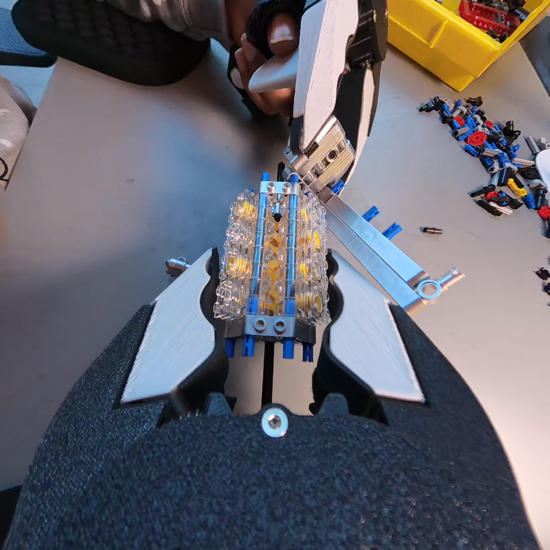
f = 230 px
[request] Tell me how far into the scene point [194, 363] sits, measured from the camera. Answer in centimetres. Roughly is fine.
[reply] 7
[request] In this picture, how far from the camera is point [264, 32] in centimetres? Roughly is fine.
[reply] 13
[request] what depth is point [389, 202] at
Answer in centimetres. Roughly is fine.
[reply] 22
